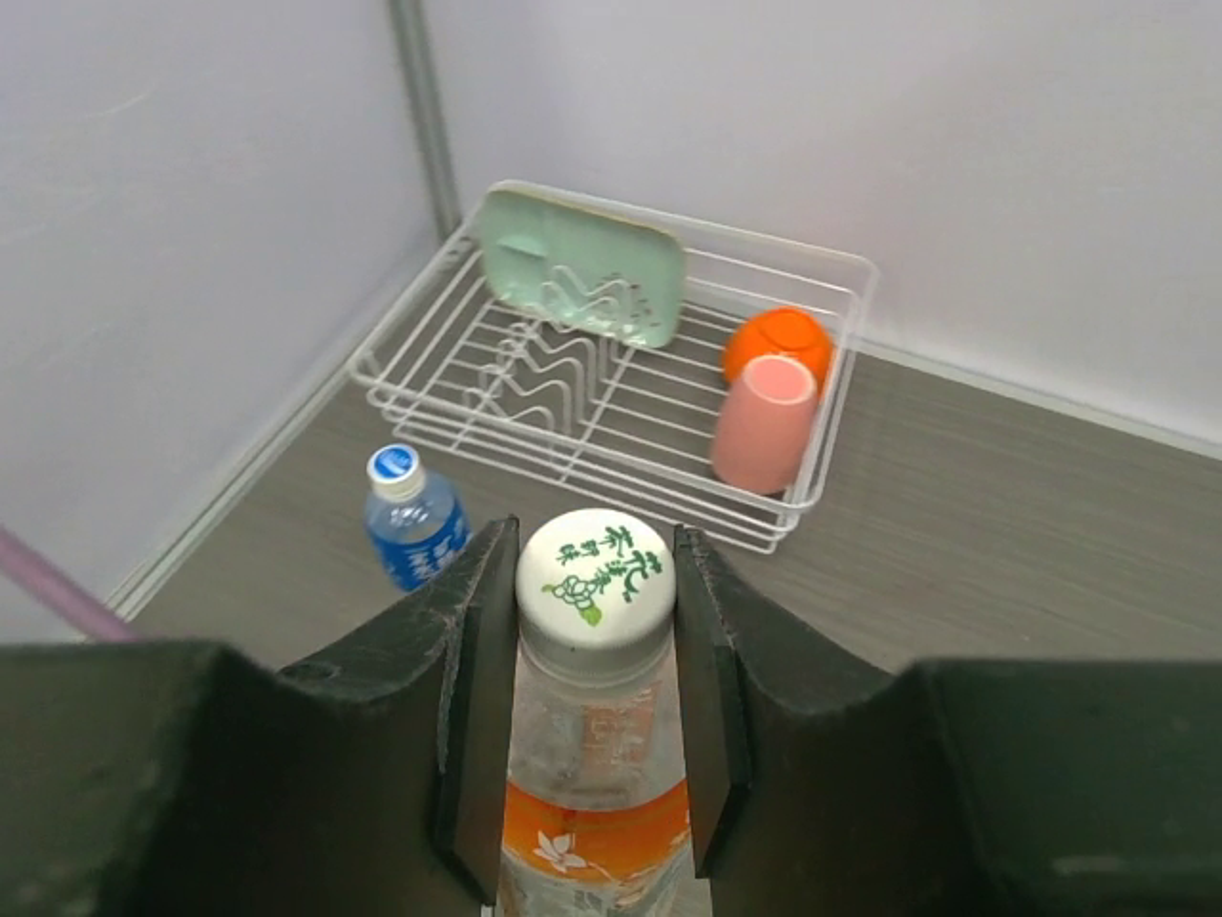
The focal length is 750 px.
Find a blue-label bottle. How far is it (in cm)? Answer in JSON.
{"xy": [413, 516], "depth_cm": 46.9}
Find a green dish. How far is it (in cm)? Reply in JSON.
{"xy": [579, 268], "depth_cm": 75.6}
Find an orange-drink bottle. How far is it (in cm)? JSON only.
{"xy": [596, 803], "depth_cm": 16.3}
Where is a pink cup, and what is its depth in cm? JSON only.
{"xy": [762, 425], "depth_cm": 59.9}
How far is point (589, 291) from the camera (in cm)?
76.6
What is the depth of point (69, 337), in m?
0.564
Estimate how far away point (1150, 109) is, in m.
0.565
